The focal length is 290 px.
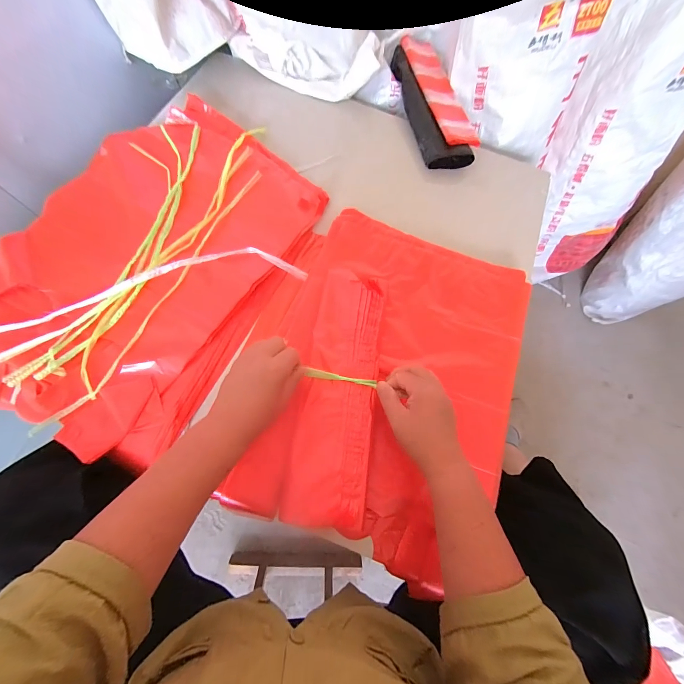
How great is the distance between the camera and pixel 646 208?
82.2cm

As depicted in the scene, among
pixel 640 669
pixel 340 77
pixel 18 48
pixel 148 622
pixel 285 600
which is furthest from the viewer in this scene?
pixel 285 600

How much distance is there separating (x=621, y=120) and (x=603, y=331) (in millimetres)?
637

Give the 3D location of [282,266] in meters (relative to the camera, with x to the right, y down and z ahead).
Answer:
(-0.097, -0.124, 0.482)

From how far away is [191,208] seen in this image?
48.3cm

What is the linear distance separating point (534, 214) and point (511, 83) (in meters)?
0.257

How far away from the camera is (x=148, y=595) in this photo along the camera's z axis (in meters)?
0.253

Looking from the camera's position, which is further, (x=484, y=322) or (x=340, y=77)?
(x=340, y=77)

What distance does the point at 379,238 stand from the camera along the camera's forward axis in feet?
1.685

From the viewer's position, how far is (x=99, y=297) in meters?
0.431

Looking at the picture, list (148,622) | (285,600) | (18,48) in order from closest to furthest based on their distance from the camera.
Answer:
(148,622) < (18,48) < (285,600)

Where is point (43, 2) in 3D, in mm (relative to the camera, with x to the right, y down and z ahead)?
(-447, -510, 443)

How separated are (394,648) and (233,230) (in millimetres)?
608

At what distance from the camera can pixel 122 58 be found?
0.560m

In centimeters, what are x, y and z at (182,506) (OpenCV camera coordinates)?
(-14.8, 15.3, 27.4)

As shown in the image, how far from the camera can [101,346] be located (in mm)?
414

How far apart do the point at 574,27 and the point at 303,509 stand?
2.885 feet

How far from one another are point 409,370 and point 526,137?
615mm

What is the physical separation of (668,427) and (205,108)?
1.529 meters

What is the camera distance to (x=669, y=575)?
0.780m

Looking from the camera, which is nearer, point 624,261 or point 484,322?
point 484,322

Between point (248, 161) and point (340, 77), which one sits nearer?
point (248, 161)

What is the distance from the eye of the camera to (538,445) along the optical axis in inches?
34.68
